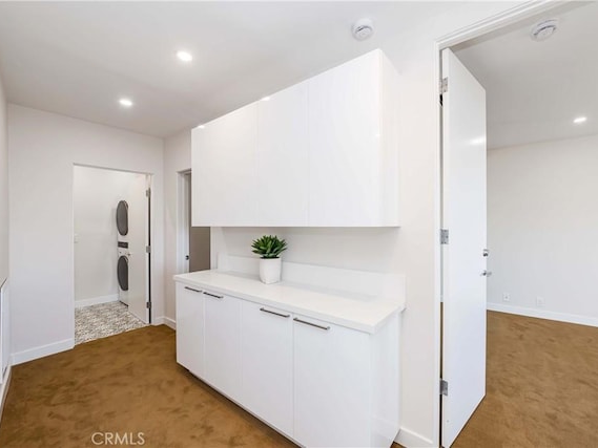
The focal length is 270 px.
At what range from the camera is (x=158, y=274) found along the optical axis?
12.6ft

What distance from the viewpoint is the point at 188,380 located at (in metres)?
2.44

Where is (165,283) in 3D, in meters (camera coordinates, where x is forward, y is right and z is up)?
(3.86, -1.85, -0.84)

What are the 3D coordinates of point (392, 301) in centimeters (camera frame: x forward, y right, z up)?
(170, 60, -50)

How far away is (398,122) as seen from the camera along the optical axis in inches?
66.3

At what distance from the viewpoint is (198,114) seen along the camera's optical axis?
3071 mm

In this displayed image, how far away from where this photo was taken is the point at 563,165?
11.9 feet

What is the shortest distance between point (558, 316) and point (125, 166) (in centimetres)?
626

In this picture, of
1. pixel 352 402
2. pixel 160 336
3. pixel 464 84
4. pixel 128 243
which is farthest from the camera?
pixel 128 243

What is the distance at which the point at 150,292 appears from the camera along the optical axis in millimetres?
3822

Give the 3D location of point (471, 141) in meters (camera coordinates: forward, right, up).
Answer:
(1.84, 1.21, 0.58)

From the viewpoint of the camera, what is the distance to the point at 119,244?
485cm

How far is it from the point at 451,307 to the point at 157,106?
3215 mm

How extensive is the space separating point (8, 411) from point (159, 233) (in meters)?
2.18

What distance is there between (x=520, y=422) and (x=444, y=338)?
0.96 m

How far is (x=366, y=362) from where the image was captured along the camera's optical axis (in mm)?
1336

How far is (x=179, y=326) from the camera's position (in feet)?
8.35

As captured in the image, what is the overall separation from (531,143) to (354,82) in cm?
389

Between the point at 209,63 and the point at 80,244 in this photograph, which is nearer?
the point at 209,63

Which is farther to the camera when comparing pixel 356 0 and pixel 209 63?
pixel 209 63

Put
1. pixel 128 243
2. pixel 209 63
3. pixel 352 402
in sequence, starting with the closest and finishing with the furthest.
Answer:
pixel 352 402, pixel 209 63, pixel 128 243

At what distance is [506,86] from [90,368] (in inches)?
182

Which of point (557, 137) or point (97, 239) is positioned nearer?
point (557, 137)
